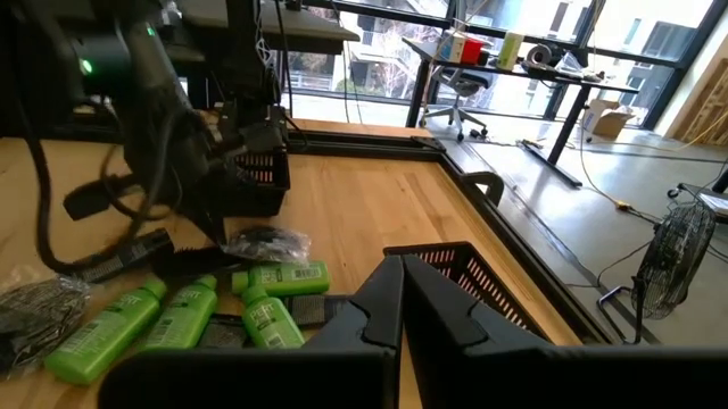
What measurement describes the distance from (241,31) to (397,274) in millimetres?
555

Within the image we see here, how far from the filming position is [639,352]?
3.5 centimetres

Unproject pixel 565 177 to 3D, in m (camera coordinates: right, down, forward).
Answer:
(1.555, -0.211, 2.928)

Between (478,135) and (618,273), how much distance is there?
179.2 cm

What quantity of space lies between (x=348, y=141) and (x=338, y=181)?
0.149 m

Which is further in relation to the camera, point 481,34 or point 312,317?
point 481,34

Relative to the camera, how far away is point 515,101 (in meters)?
3.798

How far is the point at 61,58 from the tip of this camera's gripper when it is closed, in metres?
0.240

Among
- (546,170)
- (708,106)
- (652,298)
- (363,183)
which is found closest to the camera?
(363,183)

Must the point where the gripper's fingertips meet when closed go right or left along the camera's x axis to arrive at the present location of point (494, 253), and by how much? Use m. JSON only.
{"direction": "right", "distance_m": 0.162}

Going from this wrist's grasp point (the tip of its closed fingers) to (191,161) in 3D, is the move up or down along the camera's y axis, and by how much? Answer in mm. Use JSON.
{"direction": "up", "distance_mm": 52}

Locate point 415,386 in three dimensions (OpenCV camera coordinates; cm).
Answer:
(3.9, 16.0, 32.1)

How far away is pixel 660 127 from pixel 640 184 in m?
1.973

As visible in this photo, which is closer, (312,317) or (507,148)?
(312,317)

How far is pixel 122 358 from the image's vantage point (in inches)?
11.73

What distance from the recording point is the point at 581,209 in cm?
253.0

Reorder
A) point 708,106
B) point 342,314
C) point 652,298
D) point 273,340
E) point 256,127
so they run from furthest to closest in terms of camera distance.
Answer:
1. point 708,106
2. point 652,298
3. point 256,127
4. point 273,340
5. point 342,314

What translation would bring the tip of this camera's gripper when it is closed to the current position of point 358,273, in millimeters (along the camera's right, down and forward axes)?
(-25, 63, 325)

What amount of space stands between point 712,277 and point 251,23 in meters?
2.752

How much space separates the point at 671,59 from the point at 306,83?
4.011 metres

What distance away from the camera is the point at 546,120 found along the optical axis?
395.6 centimetres

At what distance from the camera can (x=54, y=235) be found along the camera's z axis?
1.316 feet

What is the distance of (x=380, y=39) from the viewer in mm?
3399

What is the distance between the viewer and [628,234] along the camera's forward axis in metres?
2.337

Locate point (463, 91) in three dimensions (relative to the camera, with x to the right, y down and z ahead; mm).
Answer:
(806, -986, 3210)

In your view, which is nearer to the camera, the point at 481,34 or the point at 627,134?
the point at 481,34

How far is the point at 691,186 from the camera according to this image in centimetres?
320.9
